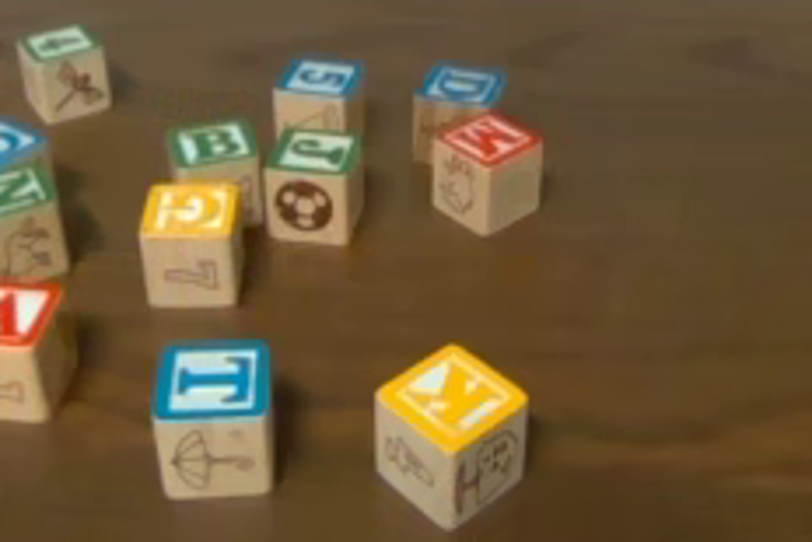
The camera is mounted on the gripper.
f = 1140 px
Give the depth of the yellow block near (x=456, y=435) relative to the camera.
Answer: roughly 29.0cm
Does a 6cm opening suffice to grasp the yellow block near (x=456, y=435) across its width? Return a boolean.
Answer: true
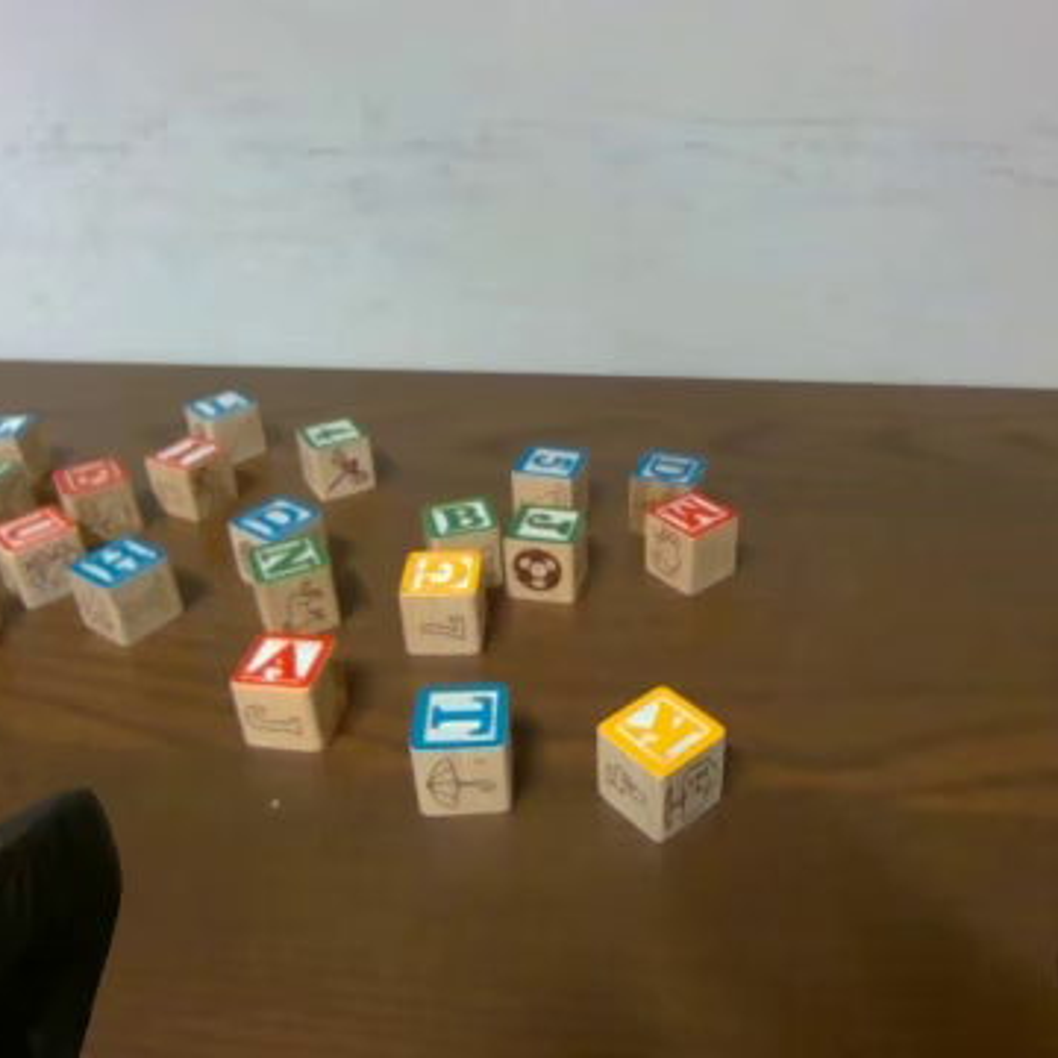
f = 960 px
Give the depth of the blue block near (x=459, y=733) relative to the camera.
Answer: roughly 30.3cm
